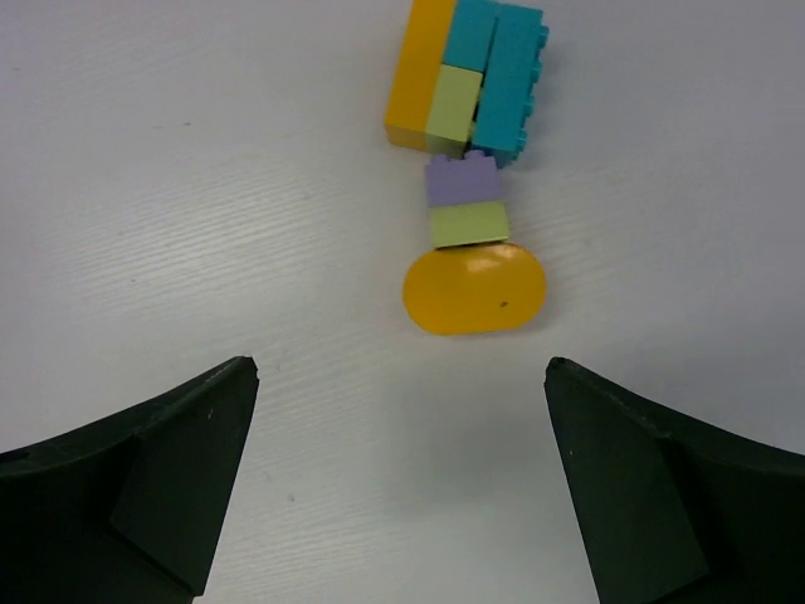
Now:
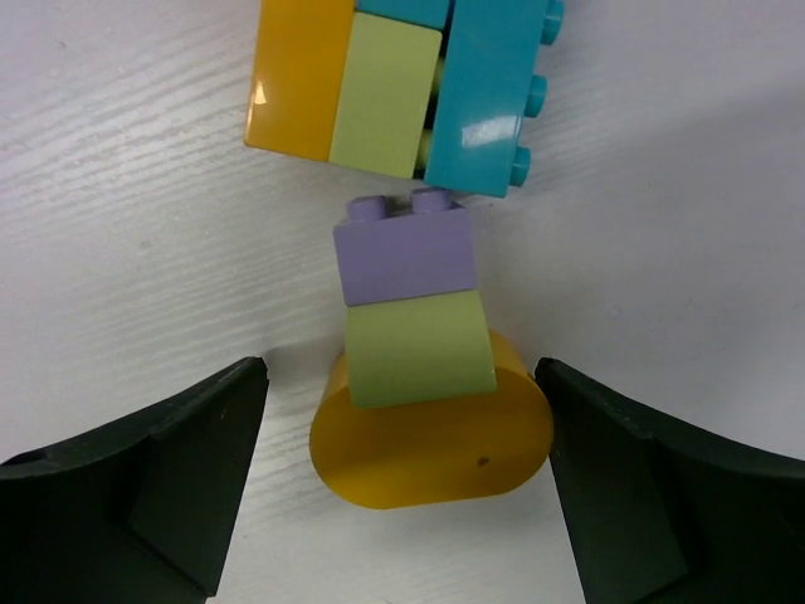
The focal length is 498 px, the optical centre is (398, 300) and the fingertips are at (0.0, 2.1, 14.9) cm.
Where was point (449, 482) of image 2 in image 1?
[483, 317]
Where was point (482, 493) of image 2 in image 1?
[502, 327]
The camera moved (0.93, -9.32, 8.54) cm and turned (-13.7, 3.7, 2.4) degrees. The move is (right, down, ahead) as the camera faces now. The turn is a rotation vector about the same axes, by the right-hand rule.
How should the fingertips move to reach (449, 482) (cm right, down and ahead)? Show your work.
Same point in image 1: (483, 317)
Lens distortion: small
With the camera's turn undone = (483, 317) rotated by (13.7, -3.7, -2.4) degrees = (450, 194)
Parallax in y = 194 - 482 = -288 px
Pixels from centre = 194 - 300 = -106 px
Depth = (focal length · move down - pixels from centre · move ahead) / parallax = (498 · (-9.32) - (-106) · 8.54) / (-288) = (-4641.36 - (-905.24)) / (-288) = -3736.12 / (-288) = 13.0 cm
Right of the camera = (x - centre x) · depth / focal length = (449 - 398) · 13.0 / 498 = 1.3 cm
Down from the camera = (y - centre y) · depth / focal length = (482 - 300) · 13.0 / 498 = 4.8 cm
From the fingertips = (right, down, depth) - fingertips = (1.3, 4.8, 13.0) - (0.0, 2.1, 14.9) = (1.3, 2.7, -1.9) cm
Between the fingers? maybe
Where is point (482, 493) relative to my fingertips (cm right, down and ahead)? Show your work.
Same point in image 1: (502, 327)
Lens distortion: small
With the camera's turn undone = (502, 327) rotated by (13.7, -3.7, -2.4) degrees = (469, 203)
Parallax in y = 203 - 493 = -290 px
Pixels from centre = 203 - 300 = -97 px
Depth = (focal length · move down - pixels from centre · move ahead) / parallax = (498 · (-9.32) - (-97) · 8.54) / (-290) = (-4641.36 - (-828.38)) / (-290) = -3812.98 / (-290) = 13.1 cm
Right of the camera = (x - centre x) · depth / focal length = (482 - 398) · 13.1 / 498 = 2.2 cm
Down from the camera = (y - centre y) · depth / focal length = (493 - 300) · 13.1 / 498 = 5.1 cm
From the fingertips = (right, down, depth) - fingertips = (2.2, 5.1, 13.1) - (0.0, 2.1, 14.9) = (2.2, 3.0, -1.8) cm
Between the fingers? maybe
